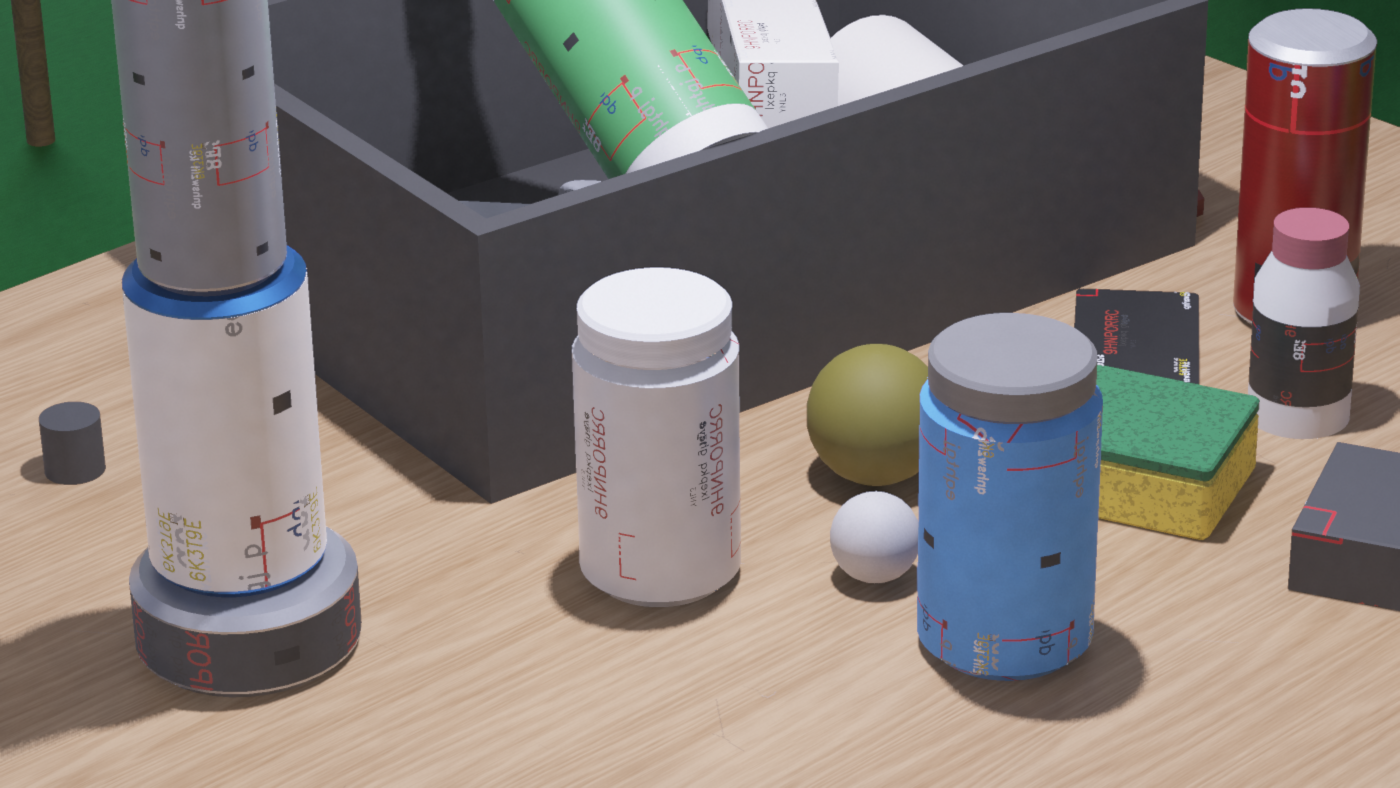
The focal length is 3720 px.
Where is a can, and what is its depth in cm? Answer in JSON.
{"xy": [1302, 131], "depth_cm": 155.4}
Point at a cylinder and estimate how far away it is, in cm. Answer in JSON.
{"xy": [72, 443], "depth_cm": 150.1}
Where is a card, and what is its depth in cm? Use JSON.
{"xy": [1142, 330], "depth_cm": 161.1}
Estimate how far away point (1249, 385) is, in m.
1.538
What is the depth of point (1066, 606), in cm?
135.8
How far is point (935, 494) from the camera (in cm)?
134.5
